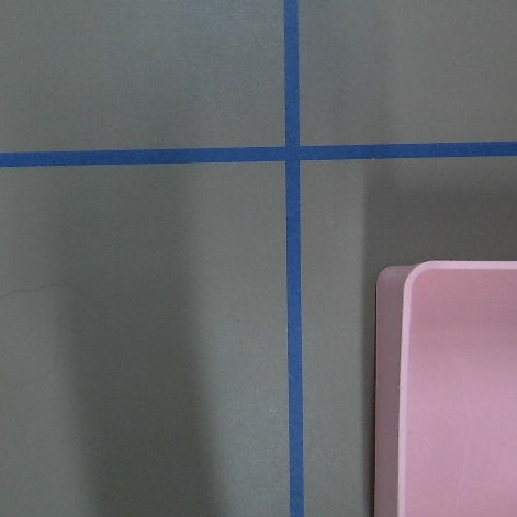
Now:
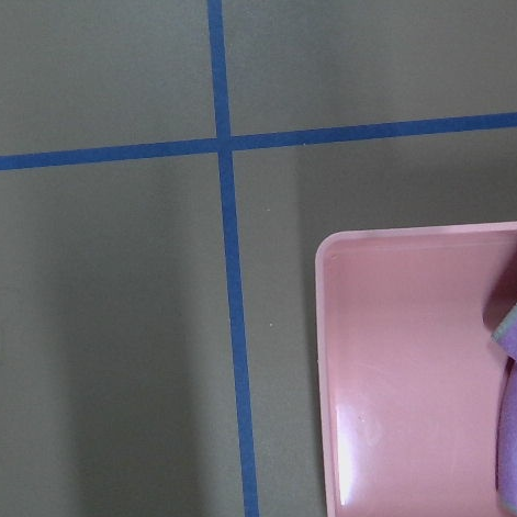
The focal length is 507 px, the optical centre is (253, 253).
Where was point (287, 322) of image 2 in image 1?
[343, 334]
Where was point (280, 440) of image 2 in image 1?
[329, 450]
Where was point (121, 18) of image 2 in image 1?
[195, 17]
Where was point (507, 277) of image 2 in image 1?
out of view
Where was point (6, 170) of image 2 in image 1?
[69, 166]
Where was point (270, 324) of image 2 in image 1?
[327, 336]
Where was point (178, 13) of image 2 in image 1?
[254, 16]
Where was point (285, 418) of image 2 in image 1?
[336, 429]
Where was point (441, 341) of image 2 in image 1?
[495, 363]
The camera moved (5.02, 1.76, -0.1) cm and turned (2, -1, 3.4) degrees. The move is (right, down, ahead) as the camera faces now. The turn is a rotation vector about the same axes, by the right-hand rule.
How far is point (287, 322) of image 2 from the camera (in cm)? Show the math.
Match in image 1: (343, 334)
Lens distortion: small
With the camera's turn undone = (343, 334) rotated by (-2, 1, -3.4) degrees = (358, 347)
Shift in x = 358 - 287 = 71 px
Pixels from centre = 358 - 253 = 105 px
Depth = (focal length * move right - pixels from centre * move ahead) / shift = (507 * 5.02 - 105 * (-0.1)) / 71 = (2545.14 - (-10.5)) / 71 = 2555.64 / 71 = 36.0 cm
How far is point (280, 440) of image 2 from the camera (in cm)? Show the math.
Match in image 1: (329, 450)
Lens distortion: small
With the camera's turn undone = (329, 450) rotated by (-2, 1, -3.4) degrees = (352, 466)
Shift in x = 352 - 280 = 72 px
Pixels from centre = 352 - 253 = 99 px
Depth = (focal length * move right - pixels from centre * move ahead) / shift = (507 * 5.02 - 99 * (-0.1)) / 72 = (2545.14 - (-9.9)) / 72 = 2555.04 / 72 = 35.5 cm
